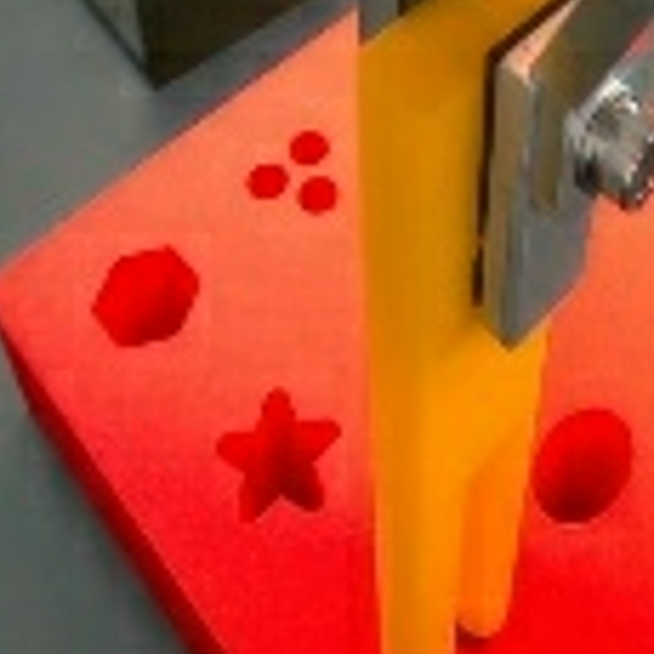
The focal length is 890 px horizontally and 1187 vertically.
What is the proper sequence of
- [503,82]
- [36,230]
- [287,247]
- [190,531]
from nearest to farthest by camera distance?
[503,82]
[190,531]
[287,247]
[36,230]

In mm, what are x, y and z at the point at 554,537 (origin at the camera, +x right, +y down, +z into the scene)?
(67, 46, 255)

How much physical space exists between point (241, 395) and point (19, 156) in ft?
0.64

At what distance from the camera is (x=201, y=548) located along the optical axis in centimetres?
26.2

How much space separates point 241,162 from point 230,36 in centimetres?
13.5

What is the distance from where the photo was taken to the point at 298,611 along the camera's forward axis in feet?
0.82

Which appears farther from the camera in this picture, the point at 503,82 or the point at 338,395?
the point at 338,395

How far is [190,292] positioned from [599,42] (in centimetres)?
23.9

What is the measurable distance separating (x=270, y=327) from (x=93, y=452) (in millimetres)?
64

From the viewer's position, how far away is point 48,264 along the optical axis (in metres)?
0.32

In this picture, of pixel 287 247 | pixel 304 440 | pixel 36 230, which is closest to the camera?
pixel 304 440

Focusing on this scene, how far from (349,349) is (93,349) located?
84 mm

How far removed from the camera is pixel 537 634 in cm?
24.0

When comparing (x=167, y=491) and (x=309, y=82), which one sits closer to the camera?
(x=167, y=491)

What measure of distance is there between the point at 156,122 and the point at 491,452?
0.30 metres

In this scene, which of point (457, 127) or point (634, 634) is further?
point (634, 634)

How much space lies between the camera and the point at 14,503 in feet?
1.10

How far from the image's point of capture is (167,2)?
1.420 feet

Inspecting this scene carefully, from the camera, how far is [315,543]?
0.853ft

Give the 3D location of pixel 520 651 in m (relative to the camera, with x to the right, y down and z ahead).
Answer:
(0.053, 0.067, 0.238)

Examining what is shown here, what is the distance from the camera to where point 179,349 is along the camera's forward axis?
300 millimetres

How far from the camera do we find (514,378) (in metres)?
0.17

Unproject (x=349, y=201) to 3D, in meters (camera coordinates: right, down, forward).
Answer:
(0.009, -0.034, 0.330)
